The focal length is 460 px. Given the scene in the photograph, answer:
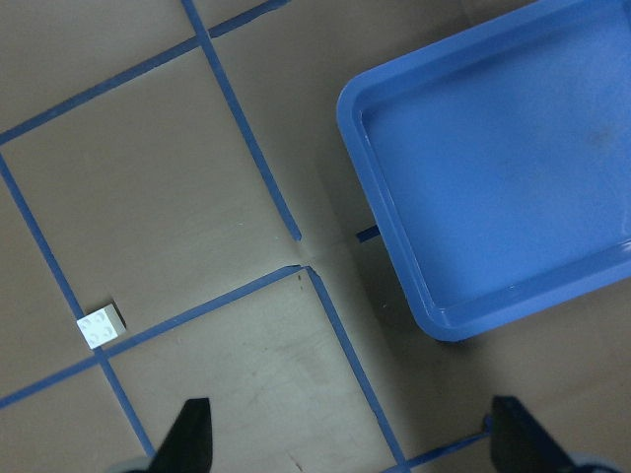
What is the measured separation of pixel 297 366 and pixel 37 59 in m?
0.40

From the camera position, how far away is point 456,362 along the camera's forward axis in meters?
0.46

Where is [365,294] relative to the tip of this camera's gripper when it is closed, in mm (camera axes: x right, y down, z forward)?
(34, 0, 297)

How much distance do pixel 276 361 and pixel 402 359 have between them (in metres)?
0.13

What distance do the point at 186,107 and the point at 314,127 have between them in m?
0.13

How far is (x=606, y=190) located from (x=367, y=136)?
237 mm

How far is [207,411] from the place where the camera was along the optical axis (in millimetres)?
139

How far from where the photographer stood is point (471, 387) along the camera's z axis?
46.3cm

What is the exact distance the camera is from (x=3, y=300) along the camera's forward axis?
0.47 m

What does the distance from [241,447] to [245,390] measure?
0.06 metres

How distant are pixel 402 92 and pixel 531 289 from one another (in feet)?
0.74

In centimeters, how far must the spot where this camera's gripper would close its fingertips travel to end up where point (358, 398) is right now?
32.7

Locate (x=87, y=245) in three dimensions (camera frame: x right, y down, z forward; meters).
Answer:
(-0.236, 0.010, 0.463)

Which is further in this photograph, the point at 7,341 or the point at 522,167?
the point at 7,341

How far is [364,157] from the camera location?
39.2cm

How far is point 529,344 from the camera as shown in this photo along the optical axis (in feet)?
1.50

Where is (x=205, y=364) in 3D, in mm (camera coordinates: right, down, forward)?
(-118, 132, 470)

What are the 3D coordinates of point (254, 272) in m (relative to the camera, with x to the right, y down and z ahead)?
(-0.065, 0.037, 0.460)

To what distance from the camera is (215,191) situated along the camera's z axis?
1.488ft

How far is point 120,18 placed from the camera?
1.446ft

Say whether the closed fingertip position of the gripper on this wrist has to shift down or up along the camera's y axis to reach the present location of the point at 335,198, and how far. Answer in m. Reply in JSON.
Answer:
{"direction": "up", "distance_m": 0.095}

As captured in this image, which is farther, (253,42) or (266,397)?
(266,397)

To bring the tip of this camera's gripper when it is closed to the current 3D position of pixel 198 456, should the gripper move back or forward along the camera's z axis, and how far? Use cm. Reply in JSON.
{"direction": "back", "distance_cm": 3.0}

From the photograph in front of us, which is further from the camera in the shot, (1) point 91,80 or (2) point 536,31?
(1) point 91,80

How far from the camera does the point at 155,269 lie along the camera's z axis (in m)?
0.46
